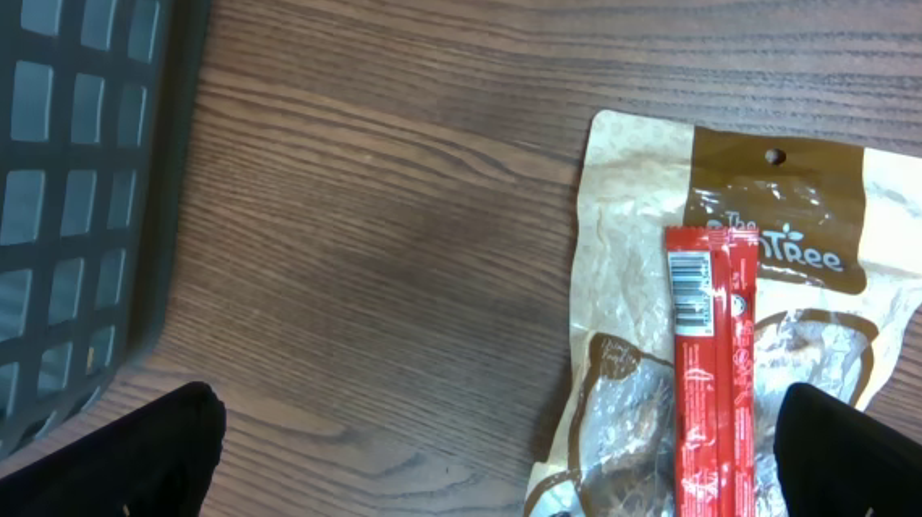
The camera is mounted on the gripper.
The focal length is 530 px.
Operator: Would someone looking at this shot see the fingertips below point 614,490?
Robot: No.
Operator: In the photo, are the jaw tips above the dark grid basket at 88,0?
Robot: No.
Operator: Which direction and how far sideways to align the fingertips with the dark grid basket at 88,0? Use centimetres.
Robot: Left 14.3 centimetres.
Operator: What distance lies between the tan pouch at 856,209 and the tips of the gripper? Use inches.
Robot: 7.6 inches.
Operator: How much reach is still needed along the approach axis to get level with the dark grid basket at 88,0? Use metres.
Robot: 0.131 metres.
